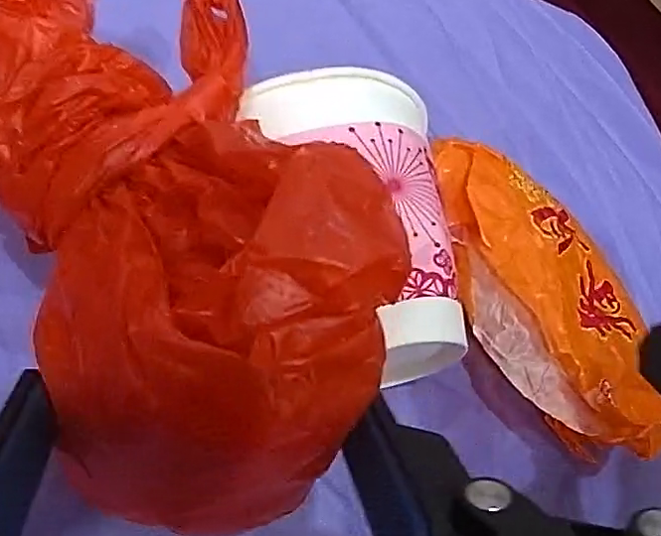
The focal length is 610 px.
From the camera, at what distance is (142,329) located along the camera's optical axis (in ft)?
0.286

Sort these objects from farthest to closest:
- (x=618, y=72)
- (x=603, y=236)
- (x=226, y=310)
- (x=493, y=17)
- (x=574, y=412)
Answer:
1. (x=618, y=72)
2. (x=493, y=17)
3. (x=603, y=236)
4. (x=574, y=412)
5. (x=226, y=310)

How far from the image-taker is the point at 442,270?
6.31 inches

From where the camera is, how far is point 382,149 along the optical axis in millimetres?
169

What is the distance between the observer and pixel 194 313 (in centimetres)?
9.0

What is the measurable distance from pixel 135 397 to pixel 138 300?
0.61 inches

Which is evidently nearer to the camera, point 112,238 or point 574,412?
point 112,238

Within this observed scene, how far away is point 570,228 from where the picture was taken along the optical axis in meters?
0.225

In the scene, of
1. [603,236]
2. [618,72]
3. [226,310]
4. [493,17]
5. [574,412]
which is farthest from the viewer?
[618,72]

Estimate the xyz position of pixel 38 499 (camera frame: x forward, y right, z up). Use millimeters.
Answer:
(135, -71, -61)

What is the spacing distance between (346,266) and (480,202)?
12.1 cm

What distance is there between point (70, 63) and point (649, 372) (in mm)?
178

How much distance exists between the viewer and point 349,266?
9.3 centimetres

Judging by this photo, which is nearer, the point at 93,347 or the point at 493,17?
the point at 93,347

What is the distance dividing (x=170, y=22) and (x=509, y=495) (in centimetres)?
22.1

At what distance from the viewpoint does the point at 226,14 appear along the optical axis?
0.491 ft

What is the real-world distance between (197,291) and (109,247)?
0.017m

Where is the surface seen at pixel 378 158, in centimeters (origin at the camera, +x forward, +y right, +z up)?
(16.7, 1.4, 3.0)

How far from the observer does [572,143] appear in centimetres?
30.5

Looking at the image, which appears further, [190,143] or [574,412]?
[574,412]

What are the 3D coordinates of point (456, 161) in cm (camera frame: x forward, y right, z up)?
(21.1, 4.5, 3.7)

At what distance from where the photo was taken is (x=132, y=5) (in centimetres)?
22.9

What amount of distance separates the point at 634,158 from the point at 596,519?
0.703ft
